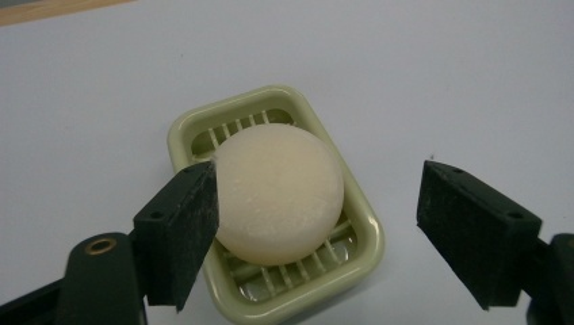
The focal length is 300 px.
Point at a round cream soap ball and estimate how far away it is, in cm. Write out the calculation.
Position in the image: (299, 171)
Edges: (277, 124), (282, 264)
Apparent size = √((282 − 277)² + (264 − 124)²) = 140 px
Actual size ≈ 6.7 cm
Depth = focal length × actual size ÷ apparent size = 300 × 6.7 ÷ 140 = 14.4 cm
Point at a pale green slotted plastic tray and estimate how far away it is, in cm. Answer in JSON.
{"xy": [260, 294], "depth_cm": 13.7}
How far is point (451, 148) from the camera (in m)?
0.20
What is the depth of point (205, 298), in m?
0.15
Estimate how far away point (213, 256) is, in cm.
13.2
